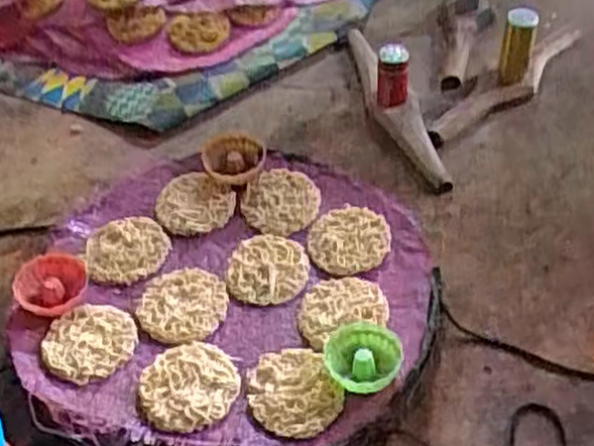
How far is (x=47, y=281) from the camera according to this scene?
2.227 ft

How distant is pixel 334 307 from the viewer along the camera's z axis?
67.2cm

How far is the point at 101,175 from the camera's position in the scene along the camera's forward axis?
2.730ft

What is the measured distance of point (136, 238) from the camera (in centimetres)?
73.0

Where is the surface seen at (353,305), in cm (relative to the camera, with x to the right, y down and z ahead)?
(4.9, 7.1, 66.7)

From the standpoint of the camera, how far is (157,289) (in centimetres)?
69.4

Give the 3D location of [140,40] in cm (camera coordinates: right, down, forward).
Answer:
(-19.8, -23.1, 98.5)

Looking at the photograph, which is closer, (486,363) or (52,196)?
(486,363)

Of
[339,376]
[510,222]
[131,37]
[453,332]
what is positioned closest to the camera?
[339,376]

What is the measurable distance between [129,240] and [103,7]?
416mm

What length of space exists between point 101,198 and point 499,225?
0.40 m

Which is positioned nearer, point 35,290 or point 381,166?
point 35,290

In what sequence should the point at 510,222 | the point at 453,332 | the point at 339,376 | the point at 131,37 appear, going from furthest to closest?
the point at 131,37
the point at 510,222
the point at 453,332
the point at 339,376

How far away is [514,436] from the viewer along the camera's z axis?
2.042 ft

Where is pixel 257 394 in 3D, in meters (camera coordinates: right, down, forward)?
(-0.031, 0.136, 0.619)

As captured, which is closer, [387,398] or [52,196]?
[387,398]

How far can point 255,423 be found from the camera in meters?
0.60

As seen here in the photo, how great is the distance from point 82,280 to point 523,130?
513 millimetres

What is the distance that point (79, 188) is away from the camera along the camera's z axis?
2.725 feet

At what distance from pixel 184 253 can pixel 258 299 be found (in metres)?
0.09

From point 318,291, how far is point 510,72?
0.38 metres

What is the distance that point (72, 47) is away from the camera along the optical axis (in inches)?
37.11

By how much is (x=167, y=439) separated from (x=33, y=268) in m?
0.20
